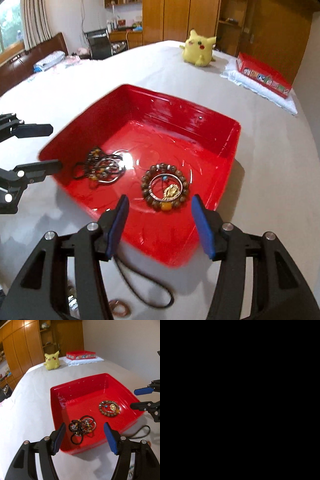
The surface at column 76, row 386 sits 30.1cm from the camera.
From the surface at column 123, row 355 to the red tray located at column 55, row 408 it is 133.3cm.
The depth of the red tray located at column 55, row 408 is 22.1cm.
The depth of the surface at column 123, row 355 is 95.5cm.
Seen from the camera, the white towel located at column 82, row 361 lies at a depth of 60.2cm.
